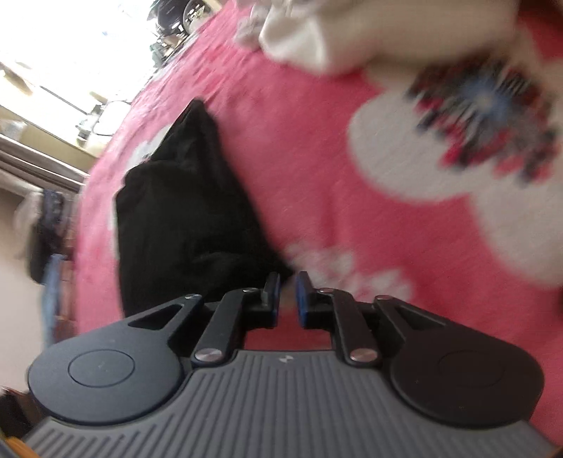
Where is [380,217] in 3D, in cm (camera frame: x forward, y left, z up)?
(15.7, -5.8, 0.1)

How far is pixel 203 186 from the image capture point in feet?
0.81

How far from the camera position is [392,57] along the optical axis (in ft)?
0.60

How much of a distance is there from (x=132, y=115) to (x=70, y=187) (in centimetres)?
133.7

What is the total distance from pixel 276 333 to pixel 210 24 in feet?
2.67

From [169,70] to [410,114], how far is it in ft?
2.29

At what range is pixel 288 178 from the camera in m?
0.21

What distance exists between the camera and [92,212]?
564 millimetres

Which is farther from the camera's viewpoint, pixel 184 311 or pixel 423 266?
pixel 423 266

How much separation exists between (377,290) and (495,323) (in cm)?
7.3

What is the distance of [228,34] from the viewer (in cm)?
46.1

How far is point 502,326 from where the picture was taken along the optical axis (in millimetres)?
93

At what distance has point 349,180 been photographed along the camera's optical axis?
7.06 inches

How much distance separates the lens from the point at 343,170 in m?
0.18

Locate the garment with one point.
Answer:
(183, 218)

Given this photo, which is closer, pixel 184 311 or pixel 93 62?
pixel 184 311

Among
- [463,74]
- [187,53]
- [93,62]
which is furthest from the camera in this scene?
[93,62]

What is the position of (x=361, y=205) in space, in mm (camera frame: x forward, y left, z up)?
(168, -48, 10)
